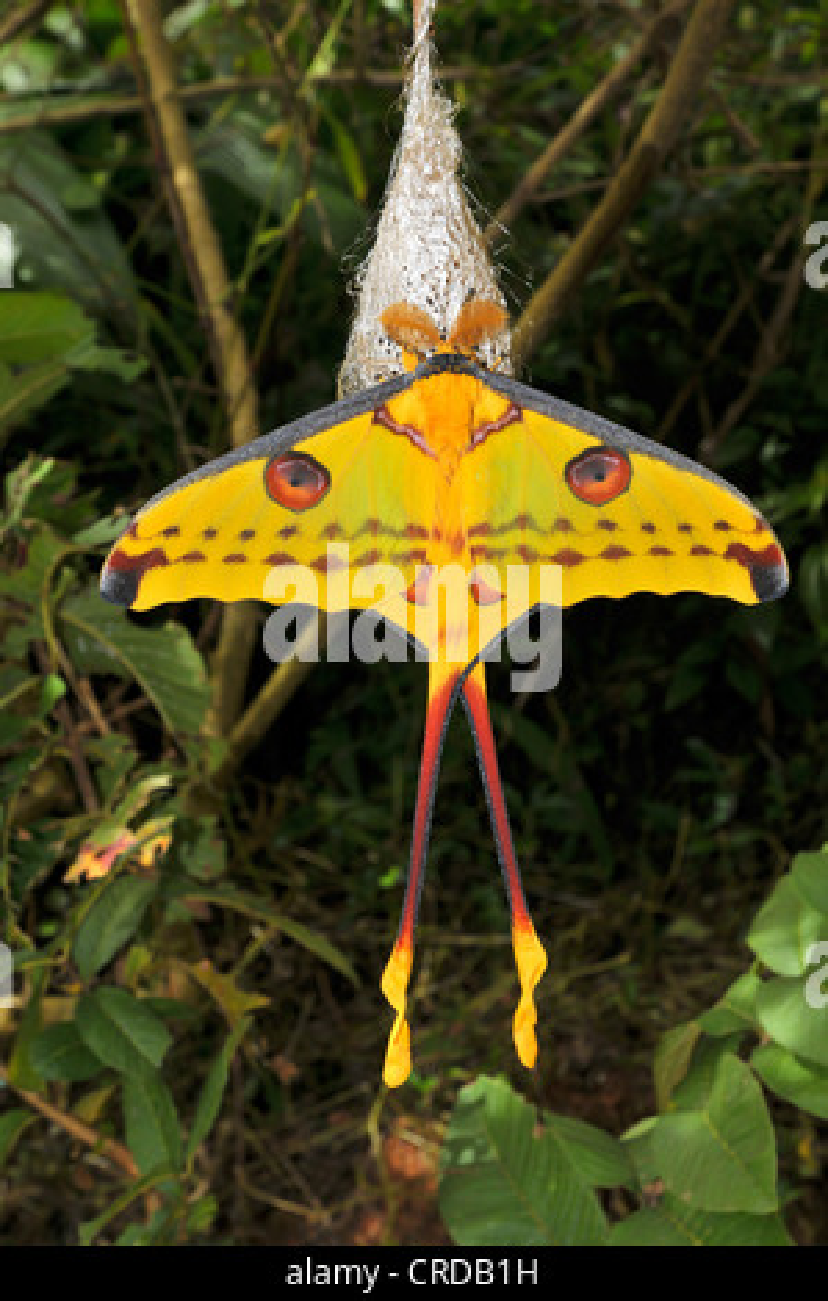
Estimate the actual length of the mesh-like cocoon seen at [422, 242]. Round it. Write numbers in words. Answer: nine centimetres
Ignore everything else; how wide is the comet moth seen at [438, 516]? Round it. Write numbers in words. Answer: eighteen centimetres
